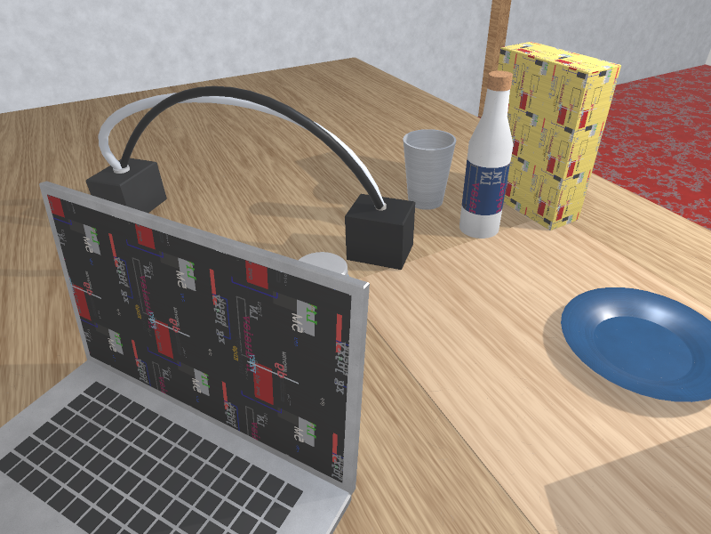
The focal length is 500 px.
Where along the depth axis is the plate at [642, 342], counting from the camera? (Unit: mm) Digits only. 573
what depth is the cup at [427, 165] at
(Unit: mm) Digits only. 778
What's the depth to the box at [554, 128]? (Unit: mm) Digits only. 705
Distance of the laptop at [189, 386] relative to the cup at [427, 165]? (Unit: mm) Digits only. 482
